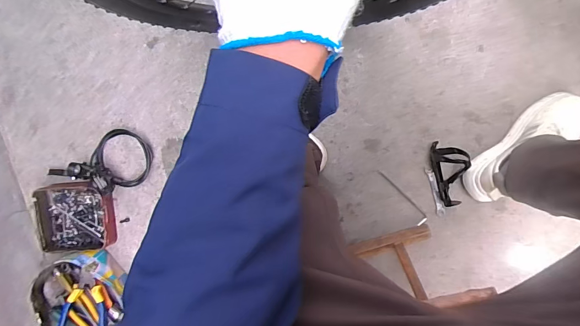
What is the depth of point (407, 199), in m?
0.783
